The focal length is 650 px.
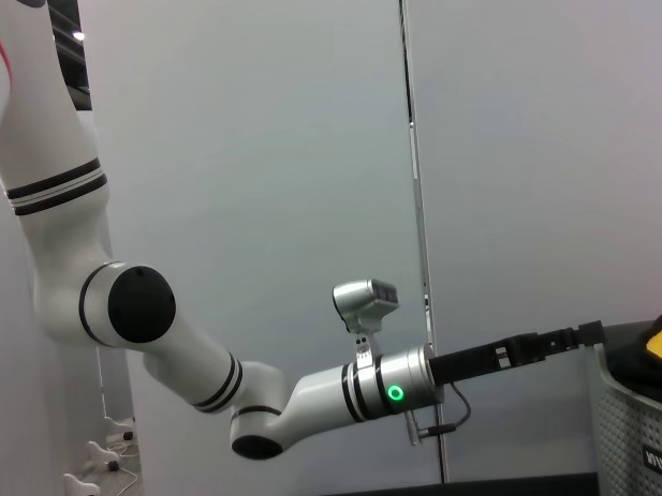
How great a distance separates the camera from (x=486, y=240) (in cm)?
78.5

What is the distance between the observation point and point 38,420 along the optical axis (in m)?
2.550

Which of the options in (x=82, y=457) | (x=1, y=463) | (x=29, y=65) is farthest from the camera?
(x=82, y=457)

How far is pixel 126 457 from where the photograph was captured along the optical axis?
292.1 centimetres

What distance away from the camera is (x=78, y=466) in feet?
9.273

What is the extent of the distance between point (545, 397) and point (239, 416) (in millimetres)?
386

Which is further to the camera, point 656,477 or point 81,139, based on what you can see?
point 656,477

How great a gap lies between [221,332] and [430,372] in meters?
0.344

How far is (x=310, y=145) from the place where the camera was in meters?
0.806

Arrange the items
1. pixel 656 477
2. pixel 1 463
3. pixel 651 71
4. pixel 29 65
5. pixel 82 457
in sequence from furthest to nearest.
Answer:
pixel 82 457 → pixel 1 463 → pixel 651 71 → pixel 656 477 → pixel 29 65

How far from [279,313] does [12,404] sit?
196.7 cm

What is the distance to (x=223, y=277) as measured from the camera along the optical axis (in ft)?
2.717

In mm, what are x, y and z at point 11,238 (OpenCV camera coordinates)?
(-1255, -38, 2596)

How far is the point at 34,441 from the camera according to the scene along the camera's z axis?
8.192ft

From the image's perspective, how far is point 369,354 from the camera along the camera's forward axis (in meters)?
0.603

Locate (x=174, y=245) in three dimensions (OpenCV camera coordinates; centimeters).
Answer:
(-20.0, -0.3, 83.3)

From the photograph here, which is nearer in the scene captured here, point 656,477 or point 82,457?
point 656,477

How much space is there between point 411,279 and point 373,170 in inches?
5.57

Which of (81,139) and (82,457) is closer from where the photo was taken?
(81,139)

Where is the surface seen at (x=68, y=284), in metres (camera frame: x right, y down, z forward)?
(-0.197, 0.027, 0.494)

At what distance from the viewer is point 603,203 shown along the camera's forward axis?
767 millimetres

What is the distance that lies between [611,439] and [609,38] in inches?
17.77

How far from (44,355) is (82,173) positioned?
2.488 metres
